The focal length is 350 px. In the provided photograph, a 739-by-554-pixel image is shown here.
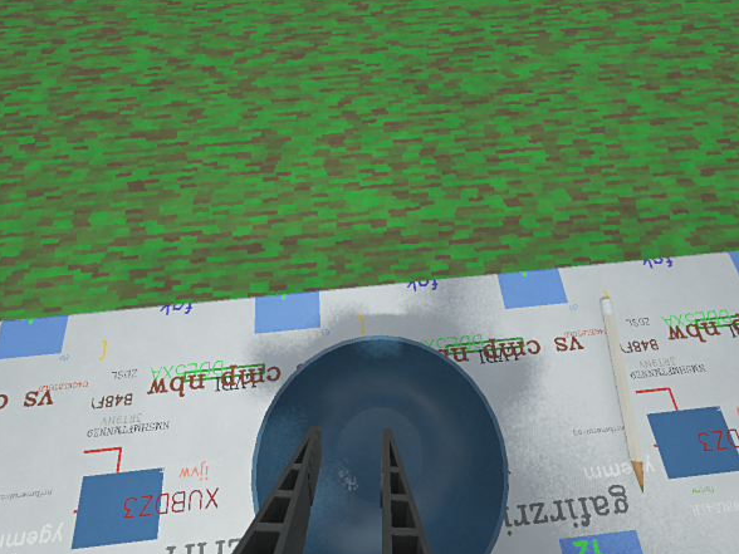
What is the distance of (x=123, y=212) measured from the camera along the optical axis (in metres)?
1.095

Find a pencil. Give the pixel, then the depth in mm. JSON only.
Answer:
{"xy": [624, 391], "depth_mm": 263}

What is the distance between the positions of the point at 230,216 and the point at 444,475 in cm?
101.7

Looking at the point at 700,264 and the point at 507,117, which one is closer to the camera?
the point at 700,264

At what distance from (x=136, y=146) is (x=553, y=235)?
4.514ft

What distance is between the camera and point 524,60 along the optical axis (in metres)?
1.289

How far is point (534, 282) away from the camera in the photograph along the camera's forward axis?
306 mm

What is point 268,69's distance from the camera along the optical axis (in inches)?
51.17

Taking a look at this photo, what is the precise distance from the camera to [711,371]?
27.5 cm

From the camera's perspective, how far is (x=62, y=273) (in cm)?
102.7

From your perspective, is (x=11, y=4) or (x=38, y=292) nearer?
(x=38, y=292)

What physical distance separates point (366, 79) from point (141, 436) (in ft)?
4.321

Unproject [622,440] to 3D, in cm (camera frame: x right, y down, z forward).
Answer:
(19.6, 12.6, 25.8)

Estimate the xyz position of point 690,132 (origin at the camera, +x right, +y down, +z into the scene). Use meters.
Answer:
(1.090, -0.490, 1.154)

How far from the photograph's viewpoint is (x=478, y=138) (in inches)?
45.86

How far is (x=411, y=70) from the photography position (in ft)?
4.207

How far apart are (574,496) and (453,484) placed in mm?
93

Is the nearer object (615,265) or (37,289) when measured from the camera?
(615,265)

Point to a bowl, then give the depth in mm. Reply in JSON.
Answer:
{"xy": [429, 442], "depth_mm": 258}
